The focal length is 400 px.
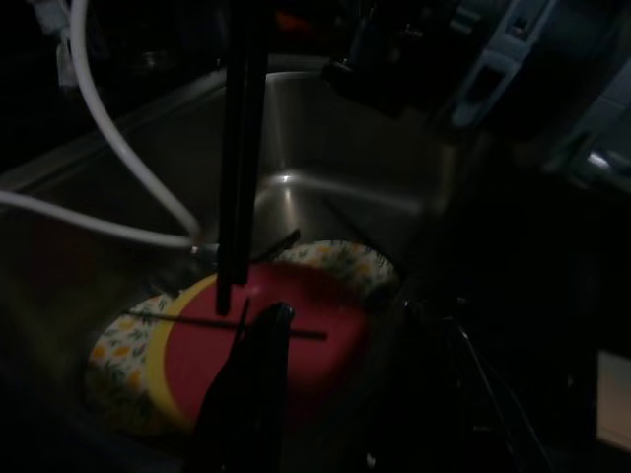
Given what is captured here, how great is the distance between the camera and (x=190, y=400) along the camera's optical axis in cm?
36.9

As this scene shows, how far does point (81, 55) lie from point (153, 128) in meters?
0.16

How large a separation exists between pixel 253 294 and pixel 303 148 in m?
0.26

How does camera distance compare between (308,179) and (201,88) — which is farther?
(308,179)

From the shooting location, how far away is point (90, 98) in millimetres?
297

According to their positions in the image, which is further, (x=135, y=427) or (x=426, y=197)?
(x=426, y=197)

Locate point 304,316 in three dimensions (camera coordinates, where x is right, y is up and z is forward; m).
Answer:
(-0.016, -0.087, 0.441)

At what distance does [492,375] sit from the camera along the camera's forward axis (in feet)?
0.25

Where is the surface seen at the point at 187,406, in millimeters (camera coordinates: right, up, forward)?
(-120, -155, 365)

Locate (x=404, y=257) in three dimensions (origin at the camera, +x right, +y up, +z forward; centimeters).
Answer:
(11.1, -2.5, 51.3)

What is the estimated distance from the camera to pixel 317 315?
1.434 feet

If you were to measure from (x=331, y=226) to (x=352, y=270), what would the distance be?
110mm

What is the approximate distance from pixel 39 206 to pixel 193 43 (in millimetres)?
329

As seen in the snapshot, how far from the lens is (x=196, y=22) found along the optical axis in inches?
21.53

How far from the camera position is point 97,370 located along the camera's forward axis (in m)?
0.41

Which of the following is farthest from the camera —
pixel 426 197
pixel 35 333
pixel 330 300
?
pixel 426 197

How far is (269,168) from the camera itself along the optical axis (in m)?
0.61

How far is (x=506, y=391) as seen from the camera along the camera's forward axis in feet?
0.24

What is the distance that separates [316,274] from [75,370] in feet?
0.88

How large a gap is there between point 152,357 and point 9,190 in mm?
203

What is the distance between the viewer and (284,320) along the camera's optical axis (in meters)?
0.10

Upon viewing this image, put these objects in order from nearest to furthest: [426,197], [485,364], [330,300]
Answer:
[485,364] → [330,300] → [426,197]
